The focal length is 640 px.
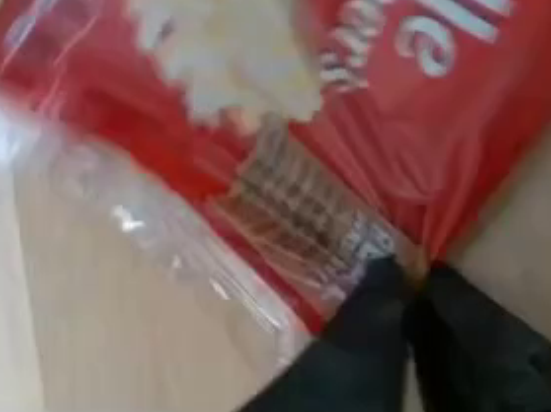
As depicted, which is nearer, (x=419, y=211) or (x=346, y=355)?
(x=346, y=355)

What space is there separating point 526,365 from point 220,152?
64 millimetres

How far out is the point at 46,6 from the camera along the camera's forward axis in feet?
0.415

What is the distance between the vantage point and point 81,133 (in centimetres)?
12.3

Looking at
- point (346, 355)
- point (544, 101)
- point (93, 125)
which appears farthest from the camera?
point (93, 125)

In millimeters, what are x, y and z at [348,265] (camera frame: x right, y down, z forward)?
(12, 10, 103)

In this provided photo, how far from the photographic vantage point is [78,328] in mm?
127

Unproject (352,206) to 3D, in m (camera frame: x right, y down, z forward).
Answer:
(0.013, 0.000, 0.103)

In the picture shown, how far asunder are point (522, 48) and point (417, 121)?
19mm

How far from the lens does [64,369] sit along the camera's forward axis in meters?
0.127

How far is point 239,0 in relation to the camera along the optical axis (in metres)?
0.112

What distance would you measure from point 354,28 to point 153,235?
0.052 metres

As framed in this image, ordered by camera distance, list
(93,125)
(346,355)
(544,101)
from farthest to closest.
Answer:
(93,125) → (544,101) → (346,355)

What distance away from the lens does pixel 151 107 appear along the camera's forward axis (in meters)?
0.118

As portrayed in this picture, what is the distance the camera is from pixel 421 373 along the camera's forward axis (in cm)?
9.6

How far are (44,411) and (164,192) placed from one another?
49mm

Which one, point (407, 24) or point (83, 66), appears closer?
point (407, 24)

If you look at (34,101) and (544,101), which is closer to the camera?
(544,101)

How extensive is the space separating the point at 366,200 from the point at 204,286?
0.034 meters

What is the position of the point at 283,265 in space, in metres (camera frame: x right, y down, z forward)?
(0.002, 0.010, 0.108)

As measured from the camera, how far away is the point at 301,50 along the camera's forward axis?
0.107 meters

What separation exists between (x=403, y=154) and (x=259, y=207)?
0.026m

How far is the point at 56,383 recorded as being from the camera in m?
0.127
